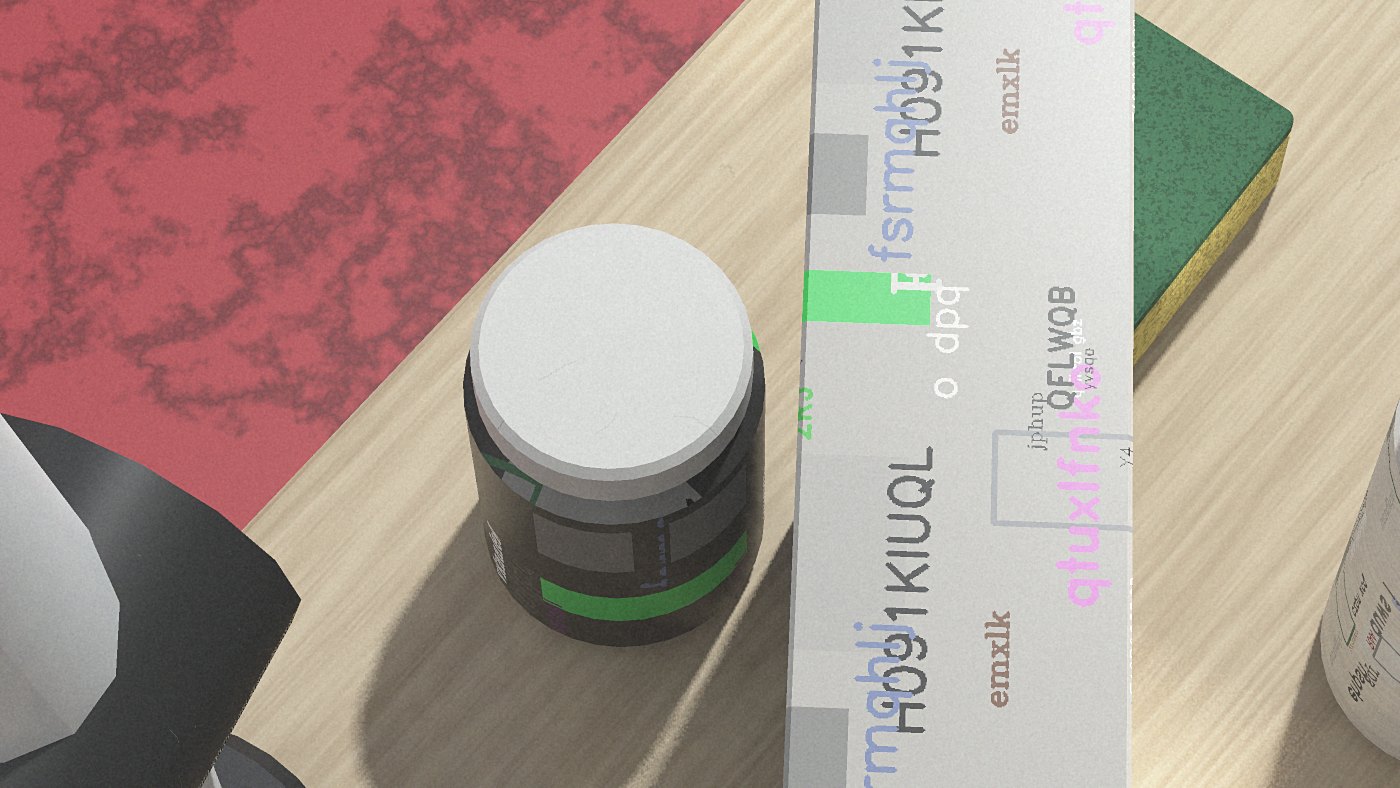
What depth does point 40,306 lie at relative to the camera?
166.1 centimetres

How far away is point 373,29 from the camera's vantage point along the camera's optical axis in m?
1.71

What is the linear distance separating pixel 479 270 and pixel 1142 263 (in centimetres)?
73.6

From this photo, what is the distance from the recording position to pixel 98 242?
1.67 meters

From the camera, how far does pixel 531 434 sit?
86.6cm

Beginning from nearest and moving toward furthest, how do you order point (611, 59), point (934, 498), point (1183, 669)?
point (934, 498)
point (1183, 669)
point (611, 59)

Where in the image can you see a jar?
(617,434)

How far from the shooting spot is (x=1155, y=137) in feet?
3.18

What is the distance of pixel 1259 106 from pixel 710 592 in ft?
0.58

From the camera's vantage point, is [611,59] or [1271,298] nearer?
[1271,298]

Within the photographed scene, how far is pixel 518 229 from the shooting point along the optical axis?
1.67m

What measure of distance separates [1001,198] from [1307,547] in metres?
0.34

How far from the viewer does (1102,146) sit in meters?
0.65

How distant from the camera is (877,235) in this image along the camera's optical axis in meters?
0.65

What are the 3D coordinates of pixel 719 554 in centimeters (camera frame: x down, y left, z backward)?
(3.6, -0.4, -92.0)

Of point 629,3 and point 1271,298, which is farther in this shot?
point 629,3

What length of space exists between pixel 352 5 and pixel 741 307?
86.4 cm

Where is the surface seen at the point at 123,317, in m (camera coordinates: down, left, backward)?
(-0.031, 0.235, -1.659)
